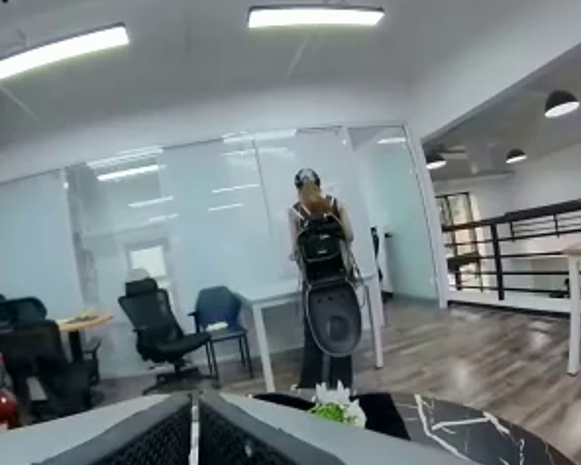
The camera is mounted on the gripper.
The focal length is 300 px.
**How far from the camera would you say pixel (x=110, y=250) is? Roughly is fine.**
264 centimetres

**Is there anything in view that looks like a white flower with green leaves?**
Yes, there is a white flower with green leaves near the bottom of the photo.

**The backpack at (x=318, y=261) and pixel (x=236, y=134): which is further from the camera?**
Pixel (x=236, y=134)

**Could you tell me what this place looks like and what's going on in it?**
This looks like a bright office with glass partitions, a wood-look floor and several chairs around. A person wearing a black backpack stands with their back to the camera beside a white table. On the right there is a dark railing with dome-shaped lamps hanging above.

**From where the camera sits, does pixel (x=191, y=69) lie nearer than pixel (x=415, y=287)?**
Yes

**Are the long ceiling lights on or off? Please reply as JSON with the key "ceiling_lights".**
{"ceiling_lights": "on"}

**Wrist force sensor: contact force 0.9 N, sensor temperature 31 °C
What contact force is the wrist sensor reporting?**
It reports 0.9 N.

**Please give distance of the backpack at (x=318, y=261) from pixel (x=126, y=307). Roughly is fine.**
177 centimetres

